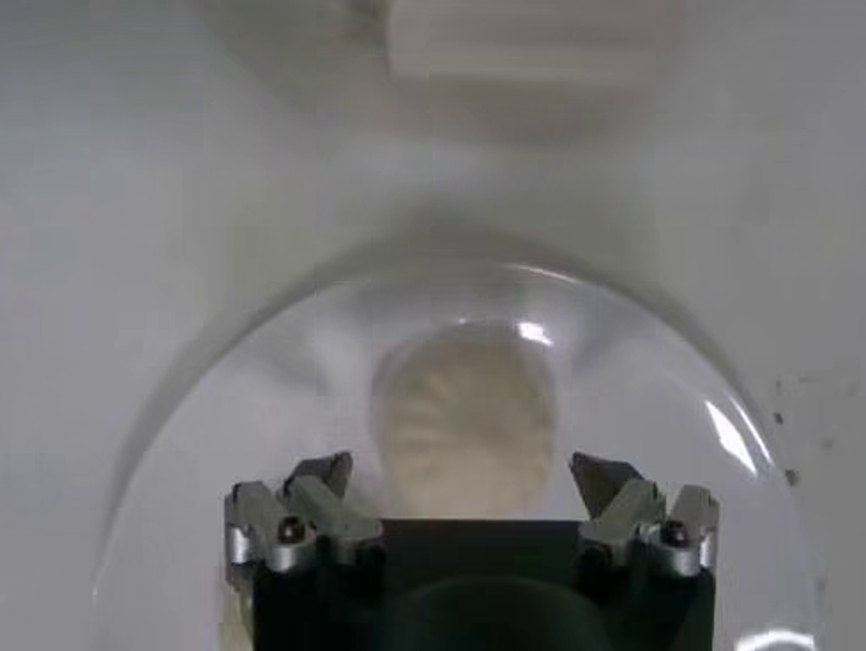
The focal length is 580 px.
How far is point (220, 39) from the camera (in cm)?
27.1
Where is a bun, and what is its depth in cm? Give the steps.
Location: (460, 430)
Endpoints: (372, 420), (555, 420)
Span in the image = 555 − 372 = 183 px
Real span ≈ 8.4 cm
Depth = focal length × real span / span in the image = 580 × 8.4 / 183 = 26.6 cm
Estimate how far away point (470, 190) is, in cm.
27.9
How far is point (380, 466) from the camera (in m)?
0.256
